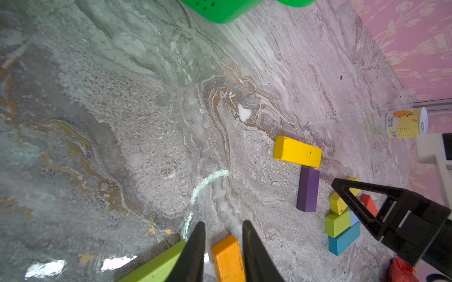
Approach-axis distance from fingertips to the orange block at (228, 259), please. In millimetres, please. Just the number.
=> 32
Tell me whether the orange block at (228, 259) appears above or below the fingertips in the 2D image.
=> below
